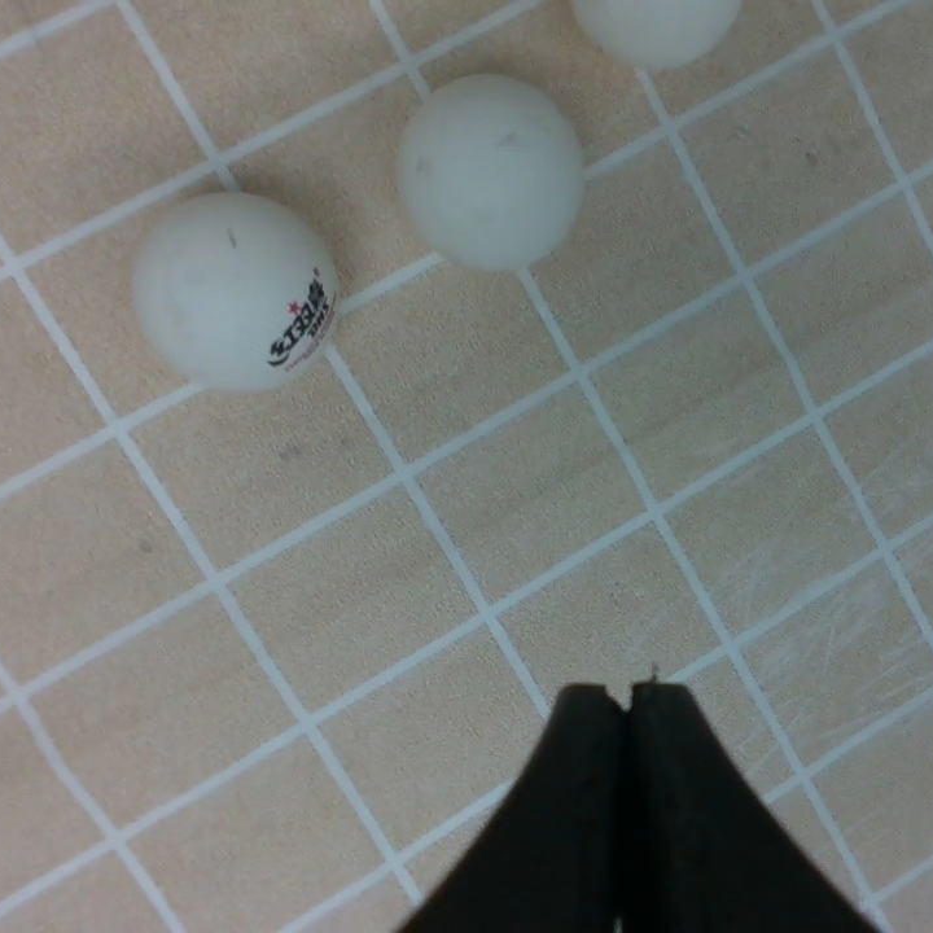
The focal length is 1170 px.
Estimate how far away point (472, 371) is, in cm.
27.2
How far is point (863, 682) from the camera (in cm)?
30.1
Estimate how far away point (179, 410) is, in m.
0.258
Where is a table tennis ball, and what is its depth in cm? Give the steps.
Position in the image: (491, 170)
Edges: (467, 265), (514, 79)
Size in pixels = √((514 - 467)² + (265 - 79)²) = 192 px
Physical size ≈ 3.8 cm
Depth = focal length · physical size / size in pixels = 1170 · 3.8 / 192 = 23.2 cm
